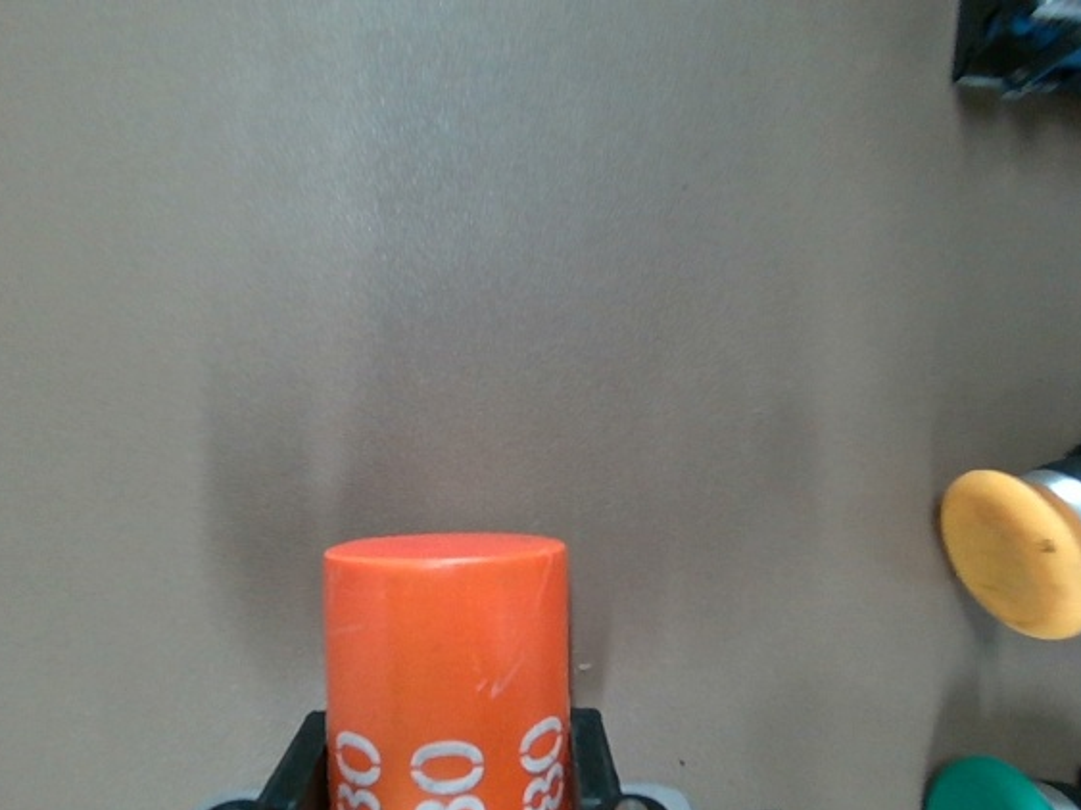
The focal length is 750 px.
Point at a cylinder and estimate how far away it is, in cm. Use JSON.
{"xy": [446, 624], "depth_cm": 12.1}
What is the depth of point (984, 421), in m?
0.179
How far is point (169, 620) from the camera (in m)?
0.172
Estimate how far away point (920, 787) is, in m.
0.180
